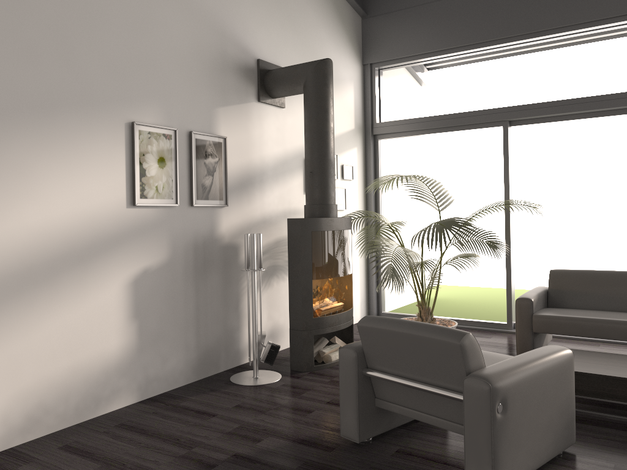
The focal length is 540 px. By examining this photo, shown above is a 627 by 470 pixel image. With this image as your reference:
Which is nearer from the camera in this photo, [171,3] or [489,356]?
[489,356]

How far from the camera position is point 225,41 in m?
4.53

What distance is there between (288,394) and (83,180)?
199 cm

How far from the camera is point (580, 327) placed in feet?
13.9

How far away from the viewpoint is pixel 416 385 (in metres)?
2.65

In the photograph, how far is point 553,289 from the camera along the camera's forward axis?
497cm

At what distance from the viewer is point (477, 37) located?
5.78 m

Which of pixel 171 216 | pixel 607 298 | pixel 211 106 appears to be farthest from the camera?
pixel 607 298

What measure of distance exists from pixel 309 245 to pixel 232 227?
69cm

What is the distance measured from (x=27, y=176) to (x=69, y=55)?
2.65 feet

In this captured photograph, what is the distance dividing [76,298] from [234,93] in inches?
84.7

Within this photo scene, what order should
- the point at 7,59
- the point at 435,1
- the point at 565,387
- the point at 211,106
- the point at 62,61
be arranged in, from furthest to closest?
the point at 435,1 > the point at 211,106 > the point at 62,61 > the point at 7,59 > the point at 565,387

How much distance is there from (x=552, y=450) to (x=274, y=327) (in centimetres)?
282

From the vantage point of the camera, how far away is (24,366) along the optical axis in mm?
3078

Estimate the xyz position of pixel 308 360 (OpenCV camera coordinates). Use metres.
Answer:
(-0.04, 1.18, 4.37)

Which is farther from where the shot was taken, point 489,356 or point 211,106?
point 211,106

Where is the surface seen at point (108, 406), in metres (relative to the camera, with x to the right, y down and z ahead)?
(-1.34, 1.25, 3.53)

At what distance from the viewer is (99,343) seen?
3485 mm

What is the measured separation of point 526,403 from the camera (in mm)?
2479

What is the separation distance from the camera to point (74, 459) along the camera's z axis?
2.84 meters

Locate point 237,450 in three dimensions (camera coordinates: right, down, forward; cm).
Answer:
(-41, 127, 291)

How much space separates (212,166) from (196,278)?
0.90 m

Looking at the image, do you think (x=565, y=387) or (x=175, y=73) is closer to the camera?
(x=565, y=387)
